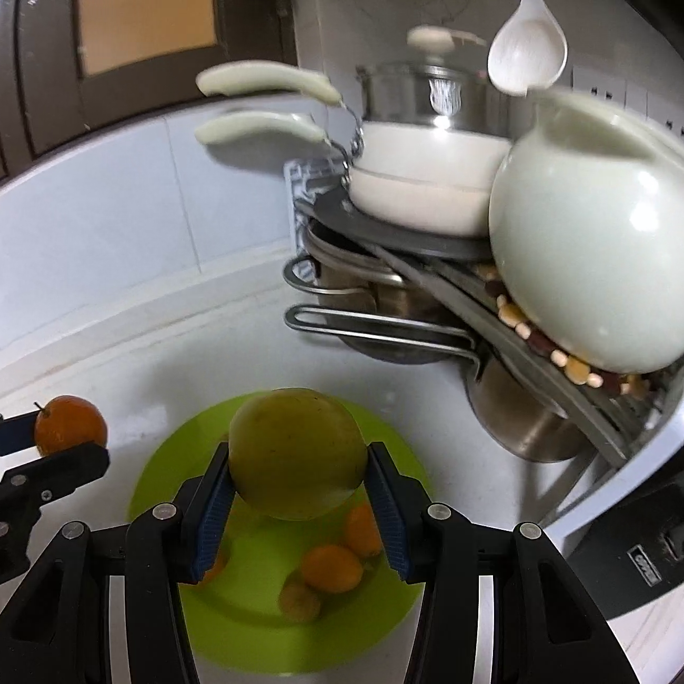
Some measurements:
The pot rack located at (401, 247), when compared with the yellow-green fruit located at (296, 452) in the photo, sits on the right.
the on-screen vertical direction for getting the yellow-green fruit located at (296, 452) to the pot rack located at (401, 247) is up
